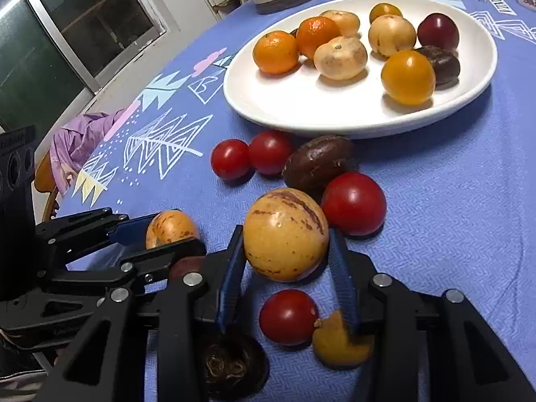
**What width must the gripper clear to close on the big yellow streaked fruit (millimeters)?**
38 mm.

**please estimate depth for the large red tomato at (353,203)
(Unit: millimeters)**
110 mm.

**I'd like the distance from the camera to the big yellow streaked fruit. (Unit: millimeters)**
99 mm.

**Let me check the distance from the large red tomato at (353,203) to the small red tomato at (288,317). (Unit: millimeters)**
59 mm.

